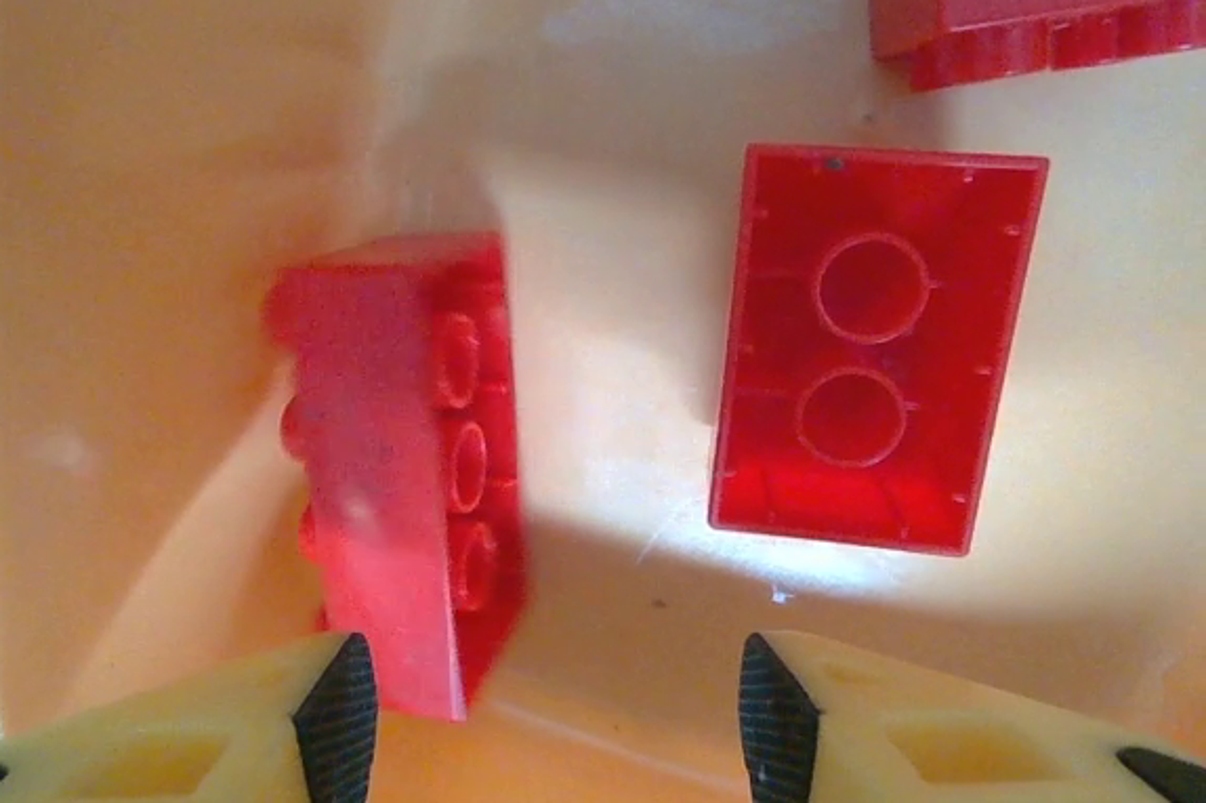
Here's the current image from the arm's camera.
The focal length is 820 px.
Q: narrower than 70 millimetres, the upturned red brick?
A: yes
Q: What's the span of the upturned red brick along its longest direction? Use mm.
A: 48 millimetres
